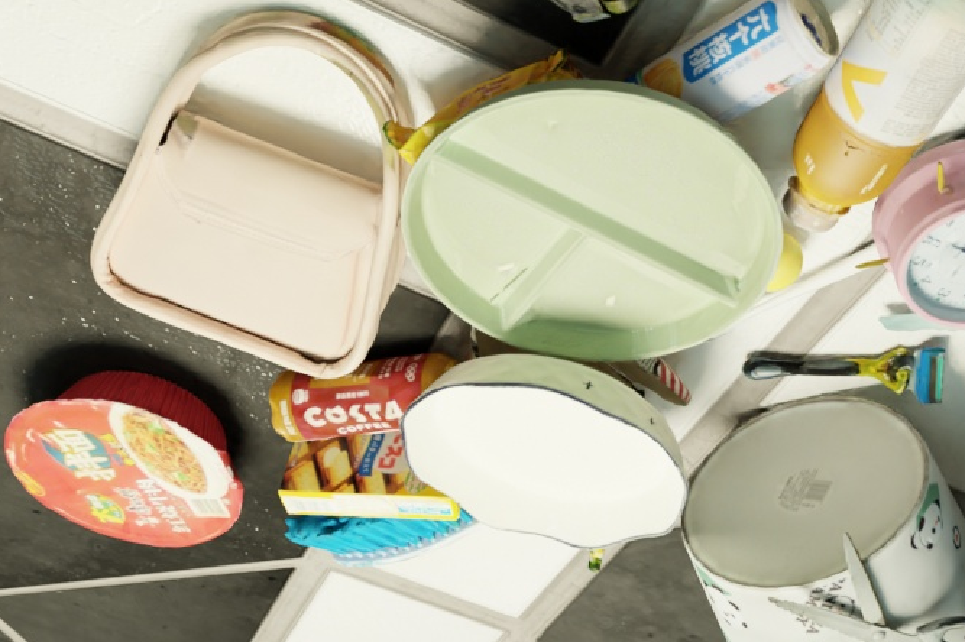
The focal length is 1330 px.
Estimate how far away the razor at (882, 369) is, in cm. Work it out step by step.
Opposite edges: (743, 374), (944, 374)
True span across the line of sight ≈ 14.5 cm
Span in the image = 944 - 743 = 201 px
Distance = focal length × true span / span in the image = 1330 × 14.5 / 201 = 95.9 cm
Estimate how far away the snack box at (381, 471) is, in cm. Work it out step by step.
Opposite edges: (278, 496), (455, 501)
True span across the line of sight ≈ 13.9 cm
Span in the image = √((455 - 278)² + (501 - 496)²) = 177 px
Distance = focal length × true span / span in the image = 1330 × 13.9 / 177 = 104.4 cm
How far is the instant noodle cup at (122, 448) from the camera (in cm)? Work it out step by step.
Opposite edges: (5, 458), (232, 460)
True span across the line of sight ≈ 18.6 cm
Span in the image = √((232 - 5)² + (460 - 458)²) = 227 px
Distance = focal length × true span / span in the image = 1330 × 18.6 / 227 = 109.0 cm
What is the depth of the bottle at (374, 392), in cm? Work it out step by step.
Opposite edges: (271, 386), (457, 363)
True span across the line of sight ≈ 14.2 cm
Span in the image = √((457 - 271)² + (386 - 363)²) = 187 px
Distance = focal length × true span / span in the image = 1330 × 14.2 / 187 = 101.0 cm
